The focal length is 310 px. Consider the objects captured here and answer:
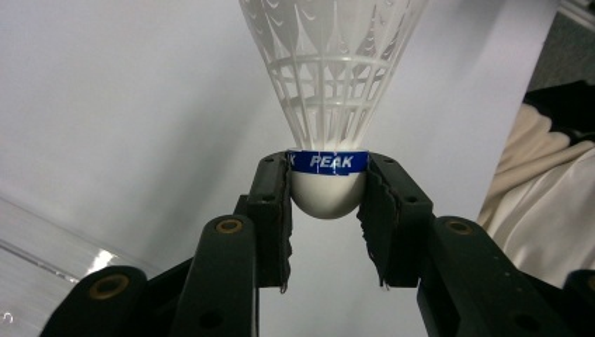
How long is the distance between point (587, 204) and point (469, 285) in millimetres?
367

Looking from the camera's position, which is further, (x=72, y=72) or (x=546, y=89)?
(x=546, y=89)

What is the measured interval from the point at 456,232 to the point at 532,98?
1.785 feet

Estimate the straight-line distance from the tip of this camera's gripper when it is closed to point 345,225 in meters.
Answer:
0.161

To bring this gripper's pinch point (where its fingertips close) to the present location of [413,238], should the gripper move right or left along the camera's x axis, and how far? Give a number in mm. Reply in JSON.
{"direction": "right", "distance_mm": 19}

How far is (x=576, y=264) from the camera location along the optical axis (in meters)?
0.290

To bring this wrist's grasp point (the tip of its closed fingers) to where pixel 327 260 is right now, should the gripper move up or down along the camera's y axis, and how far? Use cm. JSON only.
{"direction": "down", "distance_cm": 7.1}

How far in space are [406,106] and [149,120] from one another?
23.1cm

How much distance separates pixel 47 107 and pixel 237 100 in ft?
0.520

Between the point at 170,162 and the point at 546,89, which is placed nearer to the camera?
the point at 170,162

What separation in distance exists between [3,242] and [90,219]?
2.52 inches

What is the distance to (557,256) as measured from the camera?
294mm

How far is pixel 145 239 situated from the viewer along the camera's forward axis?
24.7 centimetres

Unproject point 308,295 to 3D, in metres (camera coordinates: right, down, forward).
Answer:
(0.009, 0.106, 0.254)

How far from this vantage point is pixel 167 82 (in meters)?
0.267

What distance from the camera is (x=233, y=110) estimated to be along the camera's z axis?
269 mm

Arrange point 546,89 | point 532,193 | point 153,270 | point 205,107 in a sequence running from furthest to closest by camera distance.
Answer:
point 546,89, point 532,193, point 205,107, point 153,270

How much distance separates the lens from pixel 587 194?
31.2 centimetres

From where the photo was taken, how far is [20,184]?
0.797ft

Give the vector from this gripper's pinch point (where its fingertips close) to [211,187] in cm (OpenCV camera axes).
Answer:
(-8.3, 0.8, 14.5)

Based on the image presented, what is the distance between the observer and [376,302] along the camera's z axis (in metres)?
0.259

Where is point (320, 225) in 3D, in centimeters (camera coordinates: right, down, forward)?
(2.0, 4.9, 26.3)

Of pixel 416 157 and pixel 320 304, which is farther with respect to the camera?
pixel 416 157

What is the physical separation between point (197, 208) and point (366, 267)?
153mm

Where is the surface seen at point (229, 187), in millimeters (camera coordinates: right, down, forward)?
(-58, 16, 260)

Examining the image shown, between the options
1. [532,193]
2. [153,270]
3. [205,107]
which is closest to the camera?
[153,270]

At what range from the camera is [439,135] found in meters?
0.285
